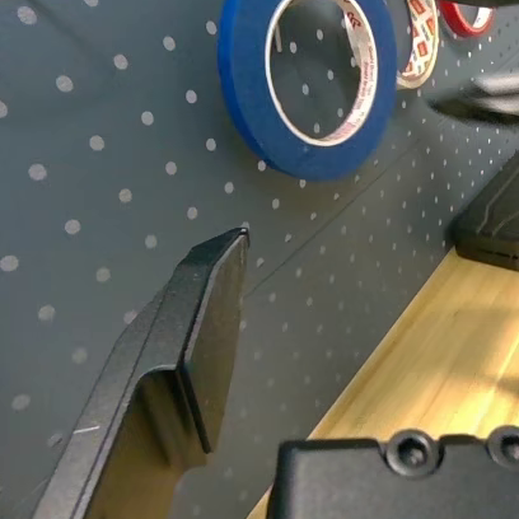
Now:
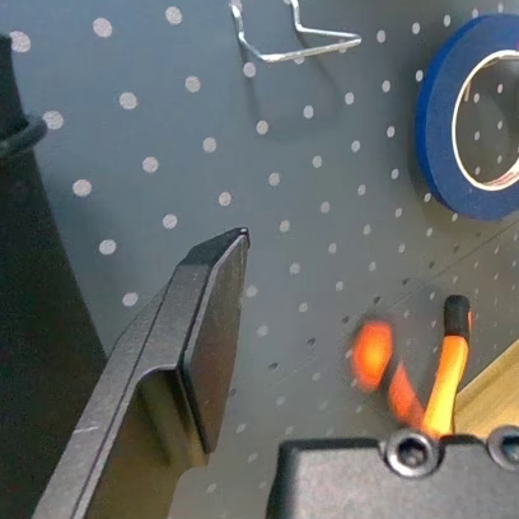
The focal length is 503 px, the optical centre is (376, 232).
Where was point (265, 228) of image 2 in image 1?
[44, 233]
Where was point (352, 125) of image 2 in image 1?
[135, 93]
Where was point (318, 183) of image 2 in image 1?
[106, 169]
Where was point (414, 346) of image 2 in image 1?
[291, 331]
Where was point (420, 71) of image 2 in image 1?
[211, 22]
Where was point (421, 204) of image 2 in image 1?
[256, 174]
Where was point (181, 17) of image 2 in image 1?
out of view
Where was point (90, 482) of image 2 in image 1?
on the gripper
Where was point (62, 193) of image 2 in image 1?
out of view
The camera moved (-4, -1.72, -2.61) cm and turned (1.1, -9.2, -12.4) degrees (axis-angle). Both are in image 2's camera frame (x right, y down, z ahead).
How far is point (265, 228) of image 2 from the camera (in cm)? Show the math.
Same point in image 1: (44, 233)
Lens distortion: small
Without the rotation = (44, 233) rotated by (-1.1, 9.2, 12.4) degrees = (155, 185)
Parallax in x = 155 - 265 = -110 px
Pixels from centre = 155 - 376 = -221 px
Depth = (focal length · move right - pixels from centre · move ahead) / parallax = (503 · (-4) - (-221) · (-2.61)) / (-110) = (-2012 - 576.81) / (-110) = -2588.81 / (-110) = 23.5 cm
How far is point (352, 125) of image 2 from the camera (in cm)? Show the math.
Same point in image 1: (135, 93)
Lens distortion: small
Without the rotation = (135, 93) rotated by (-1.1, 9.2, 12.4) degrees = (260, 74)
Parallax in x = 260 - 352 = -92 px
Pixels from centre = 260 - 376 = -116 px
Depth = (focal length · move right - pixels from centre · move ahead) / parallax = (503 · (-4) - (-116) · (-2.61)) / (-92) = (-2012 - 302.76) / (-92) = -2314.76 / (-92) = 25.2 cm
